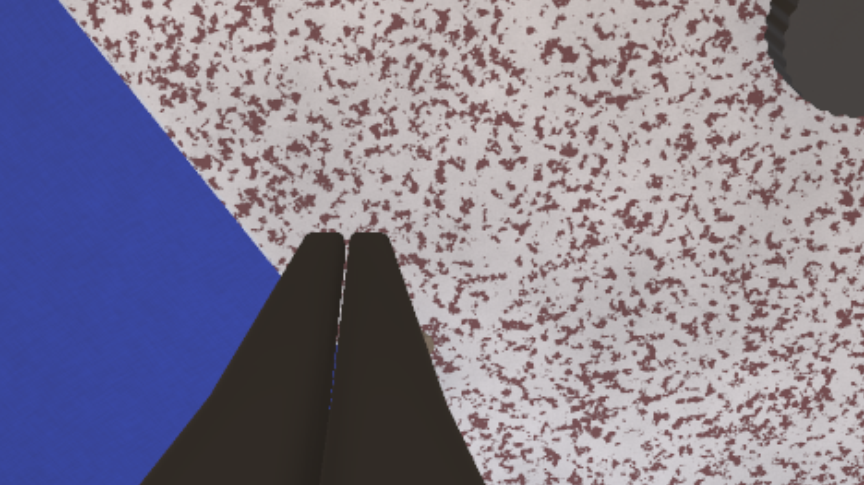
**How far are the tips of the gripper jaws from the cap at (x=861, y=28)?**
19.9 cm

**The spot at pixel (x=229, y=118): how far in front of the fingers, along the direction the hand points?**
15.6 cm

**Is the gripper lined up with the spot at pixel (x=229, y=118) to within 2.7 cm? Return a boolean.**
false

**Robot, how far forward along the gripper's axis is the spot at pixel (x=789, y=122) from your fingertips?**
15.7 cm

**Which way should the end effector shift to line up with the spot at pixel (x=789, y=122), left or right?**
right

